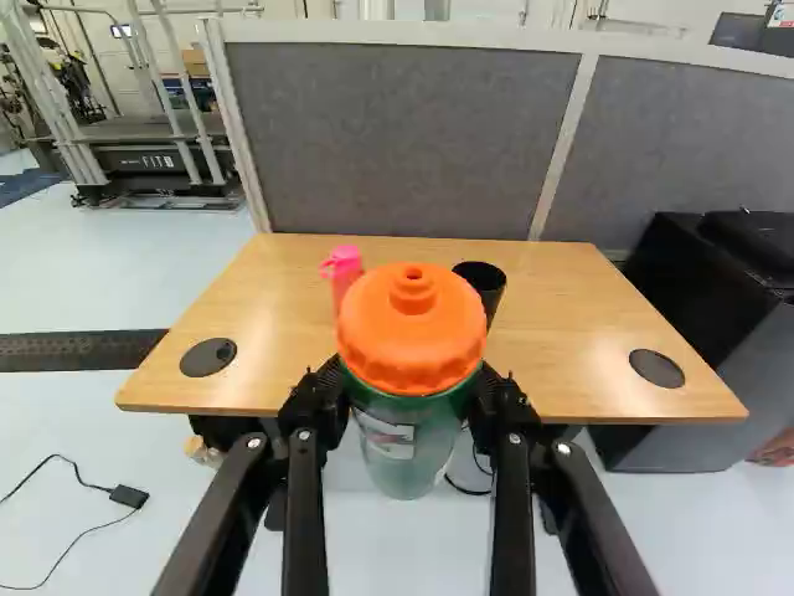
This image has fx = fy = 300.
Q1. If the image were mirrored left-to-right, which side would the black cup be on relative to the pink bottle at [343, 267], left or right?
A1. left

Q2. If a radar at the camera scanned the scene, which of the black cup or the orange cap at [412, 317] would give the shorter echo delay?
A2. the orange cap

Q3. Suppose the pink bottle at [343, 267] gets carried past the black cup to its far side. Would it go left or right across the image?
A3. right

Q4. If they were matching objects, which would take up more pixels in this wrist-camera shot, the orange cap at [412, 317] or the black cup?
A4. the orange cap

